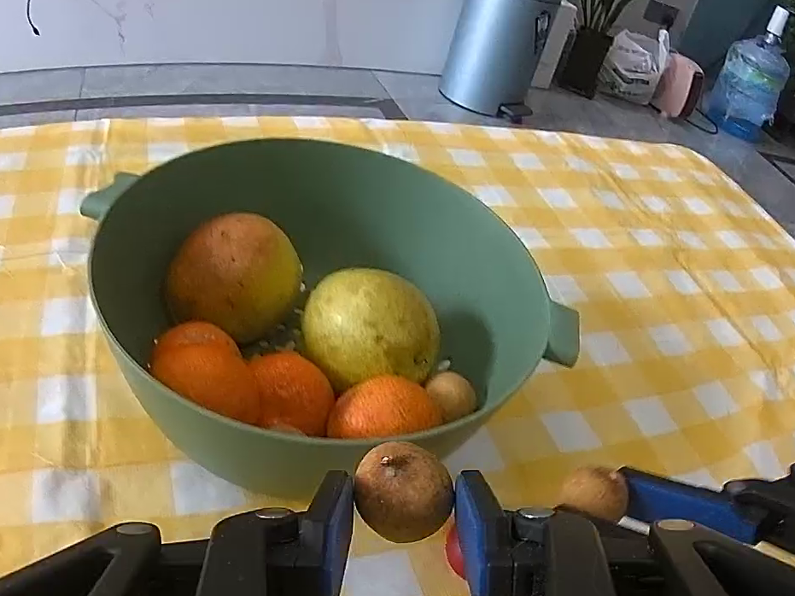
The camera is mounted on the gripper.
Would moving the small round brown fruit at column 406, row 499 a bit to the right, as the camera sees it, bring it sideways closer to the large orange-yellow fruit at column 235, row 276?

no

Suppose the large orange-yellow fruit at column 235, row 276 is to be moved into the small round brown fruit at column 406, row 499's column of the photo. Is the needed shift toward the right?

yes

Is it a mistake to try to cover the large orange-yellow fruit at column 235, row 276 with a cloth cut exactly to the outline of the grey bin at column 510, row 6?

no

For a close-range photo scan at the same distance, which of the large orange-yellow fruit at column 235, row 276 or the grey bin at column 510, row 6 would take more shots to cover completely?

the grey bin

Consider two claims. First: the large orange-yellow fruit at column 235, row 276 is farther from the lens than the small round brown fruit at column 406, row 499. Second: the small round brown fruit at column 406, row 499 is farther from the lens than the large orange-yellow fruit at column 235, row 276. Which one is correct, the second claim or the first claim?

the first claim

